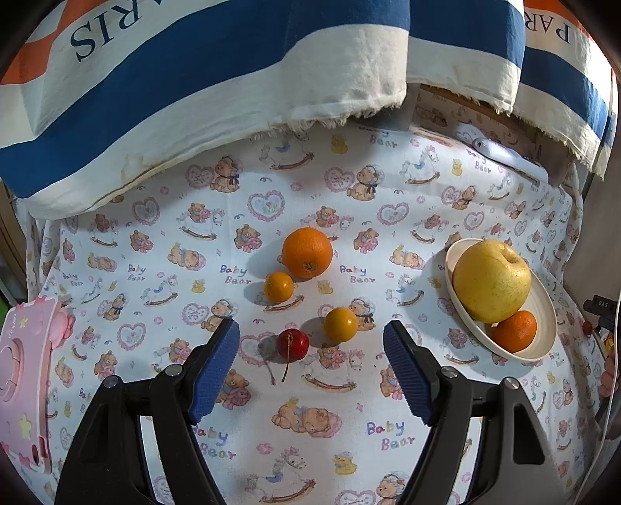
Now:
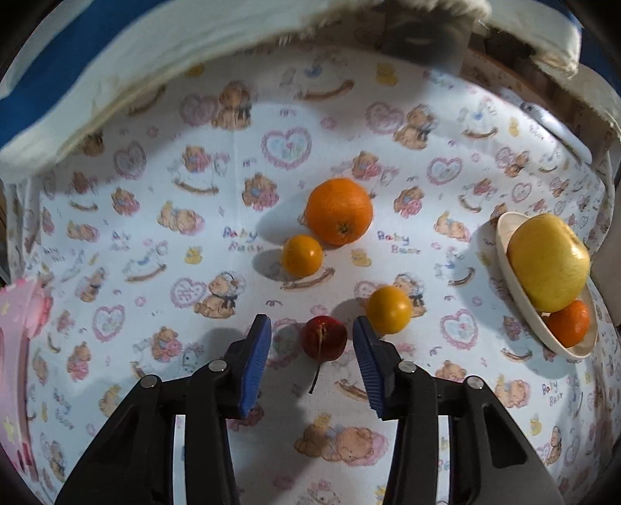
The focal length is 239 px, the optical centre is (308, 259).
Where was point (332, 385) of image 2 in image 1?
[299, 378]
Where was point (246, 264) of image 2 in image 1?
[238, 293]
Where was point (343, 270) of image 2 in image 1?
[310, 297]
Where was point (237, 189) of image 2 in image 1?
[230, 236]
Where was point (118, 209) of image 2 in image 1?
[135, 247]
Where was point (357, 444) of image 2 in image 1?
[317, 420]
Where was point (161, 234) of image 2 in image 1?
[171, 268]
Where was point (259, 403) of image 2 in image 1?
[247, 390]
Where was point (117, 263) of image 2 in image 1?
[135, 290]
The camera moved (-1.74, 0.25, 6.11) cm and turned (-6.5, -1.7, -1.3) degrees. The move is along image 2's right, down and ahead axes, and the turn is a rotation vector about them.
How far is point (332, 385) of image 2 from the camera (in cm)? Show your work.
Same point in image 1: (299, 378)
Lens distortion: too large to triangulate
Depth ≈ 12.0 cm
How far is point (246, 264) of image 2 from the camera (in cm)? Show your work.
Same point in image 1: (238, 293)
Lens distortion: small
Corrected for the turn = (238, 293) rotated by (6.5, 1.7, 1.3) degrees = (246, 264)
Parallax in x = 246 - 246 = 0 px, too small to triangulate
Depth ≈ 17.4 cm
